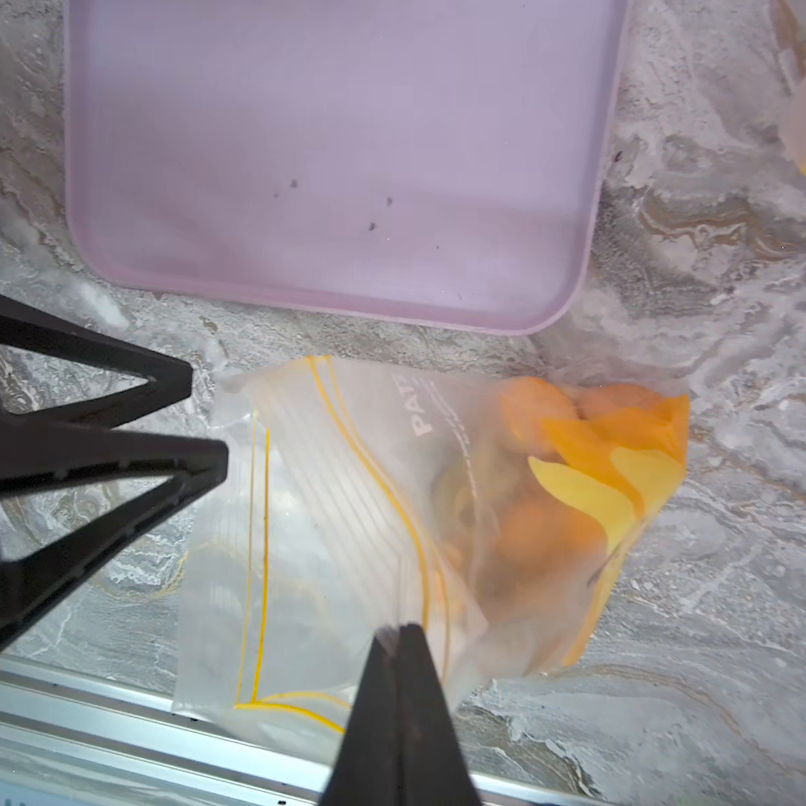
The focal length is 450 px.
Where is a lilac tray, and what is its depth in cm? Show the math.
Location: (322, 155)
Opposite edges: (66, 167), (598, 167)
Apparent size = 598 − 66 = 532 px
Real size ≈ 27.4 cm
Distance from the camera = focal length × real size / apparent size = 450 × 27.4 / 532 = 23.2 cm
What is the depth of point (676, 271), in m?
0.231
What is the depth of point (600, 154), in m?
0.212
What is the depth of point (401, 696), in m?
0.075
